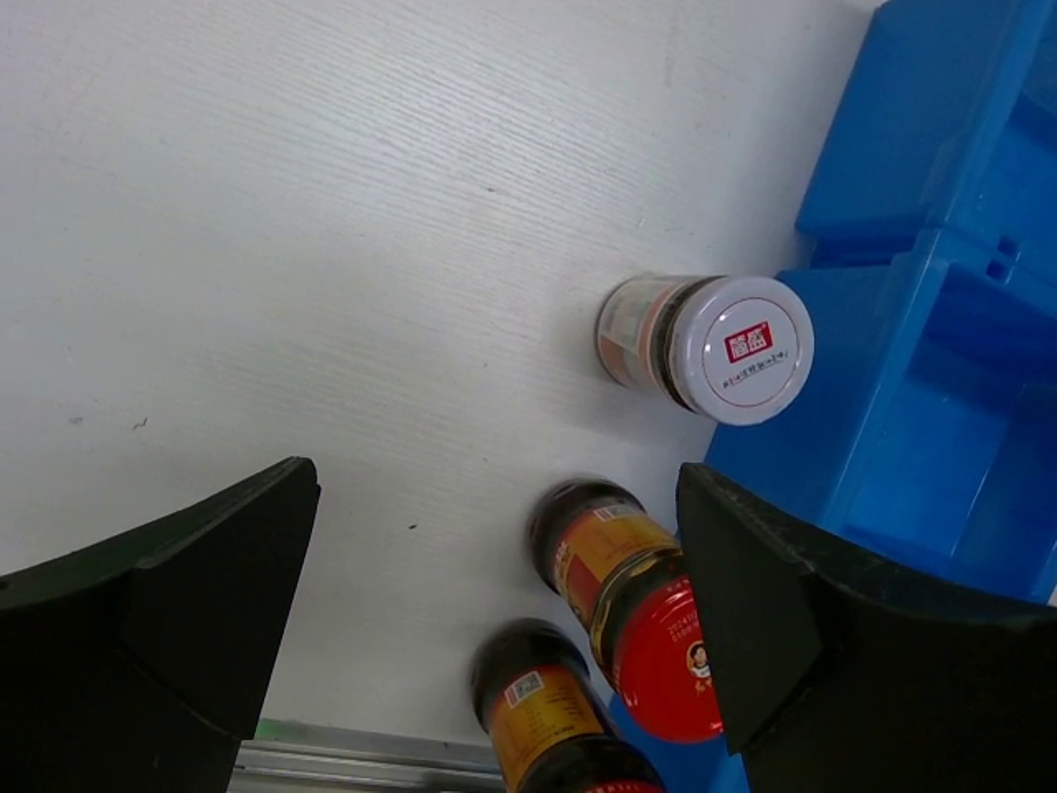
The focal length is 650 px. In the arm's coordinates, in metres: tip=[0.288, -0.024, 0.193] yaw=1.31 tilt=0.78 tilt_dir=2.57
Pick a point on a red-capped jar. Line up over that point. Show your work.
Red-capped jar: pixel (615, 565)
Going straight down, the gripper lands at: (404, 385)
Offset right in the picture ≈ 0.074 m
Offset up in the picture ≈ -0.066 m
Picture right, in the arm's axes = (cos(yaw), sin(yaw)) = (cos(1.31), sin(1.31)) = (0.258, 0.966)
Picture up, in the arm's axes = (-sin(yaw), cos(yaw)) = (-0.966, 0.258)
Move = offset right * picture right + offset up * picture up = 0.074 * (0.258, 0.966) + (-0.066) * (-0.966, 0.258) = (0.083, 0.054) m
New position = tip + move = (0.288, -0.024) + (0.083, 0.054) = (0.371, 0.030) m
Distance to move = sqrt(0.083^2 + 0.054^2) = 0.099 m
Lined up before moving (within 0.02 m)? 0.099 >= 0.02, so no
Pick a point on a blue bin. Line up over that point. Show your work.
Blue bin: pixel (942, 139)
Going straight down, the gripper lands at: (404, 385)
Offset right in the picture ≈ 0.213 m
Offset up in the picture ≈ 0.106 m
Picture right, in the arm's axes = (cos(yaw), sin(yaw)) = (cos(1.31), sin(1.31)) = (0.258, 0.966)
Picture up, in the arm's axes = (-sin(yaw), cos(yaw)) = (-0.966, 0.258)
Move = offset right * picture right + offset up * picture up = 0.213 * (0.258, 0.966) + 0.106 * (-0.966, 0.258) = (-0.047, 0.233) m
New position = tip + move = (0.288, -0.024) + (-0.047, 0.233) = (0.241, 0.209) m
Distance to move = sqrt((-0.047)^2 + 0.233^2) = 0.238 m
Lined up before moving (within 0.02 m)? 0.238 >= 0.02, so no
